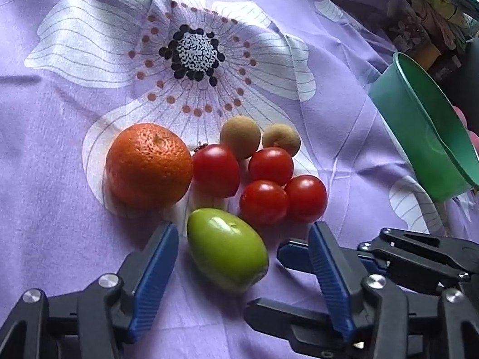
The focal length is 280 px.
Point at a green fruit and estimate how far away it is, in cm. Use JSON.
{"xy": [227, 254], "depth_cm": 11.2}
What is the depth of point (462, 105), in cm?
67.1
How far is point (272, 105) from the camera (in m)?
0.22
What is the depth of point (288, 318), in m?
0.10
